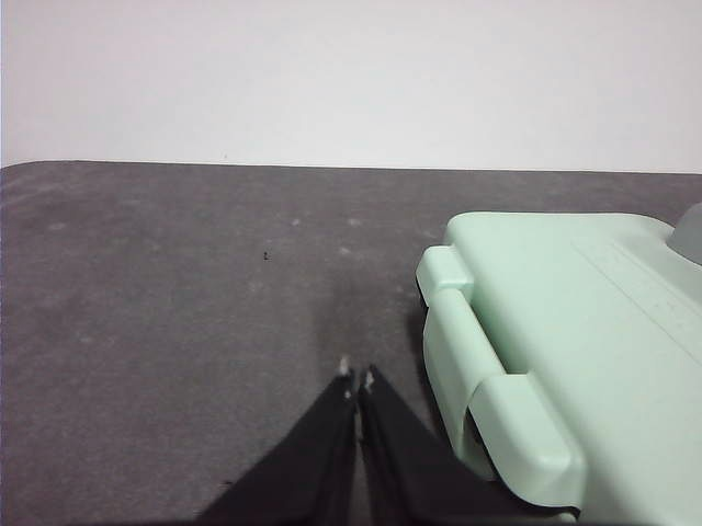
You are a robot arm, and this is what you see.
From the camera's viewpoint, the closer of the point at (499, 192) and the point at (359, 310) is the point at (359, 310).
Along the camera's viewing axis, the point at (15, 114) is 63cm out.
The camera sees the point at (65, 503) at a depth of 24cm.
